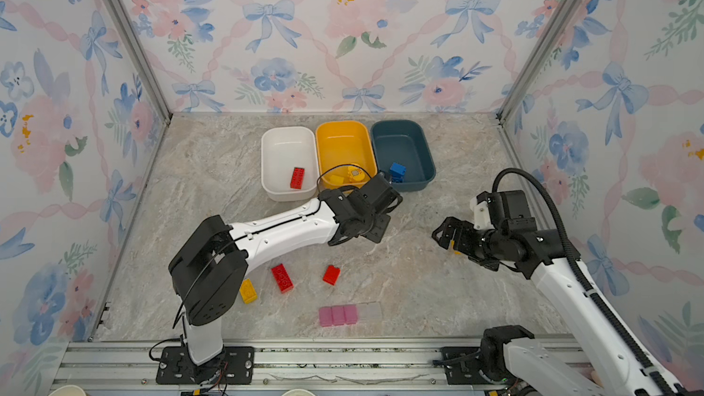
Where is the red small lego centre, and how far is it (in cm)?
(331, 273), 88.1 cm
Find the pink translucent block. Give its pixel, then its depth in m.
(370, 312), 0.823 m
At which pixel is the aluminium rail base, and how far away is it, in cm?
(431, 368), 76.7 cm
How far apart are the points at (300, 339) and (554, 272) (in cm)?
53.5
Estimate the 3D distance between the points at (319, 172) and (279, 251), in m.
0.496
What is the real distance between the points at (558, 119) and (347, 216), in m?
0.781
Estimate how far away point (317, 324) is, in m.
0.813
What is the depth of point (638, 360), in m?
0.418
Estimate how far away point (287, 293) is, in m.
0.851
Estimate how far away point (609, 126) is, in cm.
82.9
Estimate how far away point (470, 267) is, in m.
0.899
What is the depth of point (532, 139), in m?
1.117
